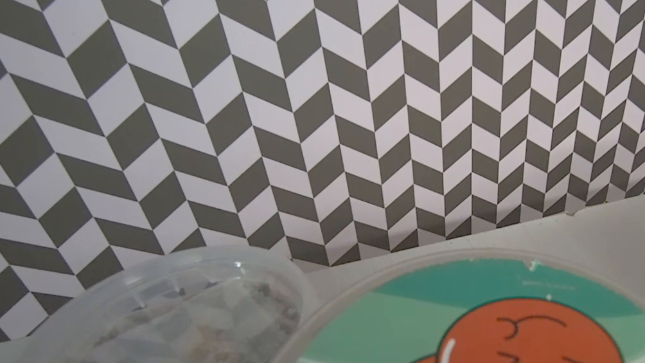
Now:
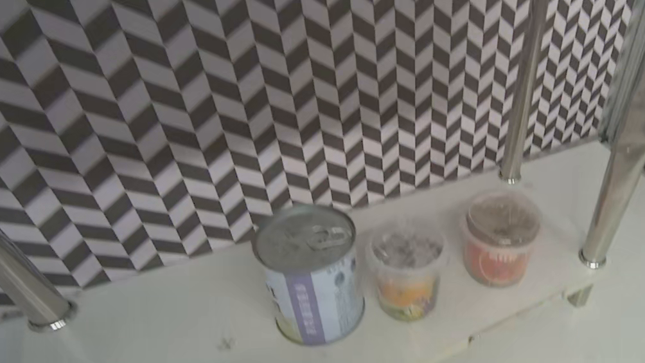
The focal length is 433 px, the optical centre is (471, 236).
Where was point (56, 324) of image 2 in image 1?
out of view
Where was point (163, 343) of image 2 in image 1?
out of view
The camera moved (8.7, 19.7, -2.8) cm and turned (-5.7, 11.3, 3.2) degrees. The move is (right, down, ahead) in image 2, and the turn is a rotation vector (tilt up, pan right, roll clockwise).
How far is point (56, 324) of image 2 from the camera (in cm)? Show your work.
Match in image 1: out of view, so can't triangulate
Depth by eye ≈ 34.2 cm
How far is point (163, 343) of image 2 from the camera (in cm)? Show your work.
Match in image 1: out of view, so can't triangulate
Depth by eye ≈ 34.6 cm
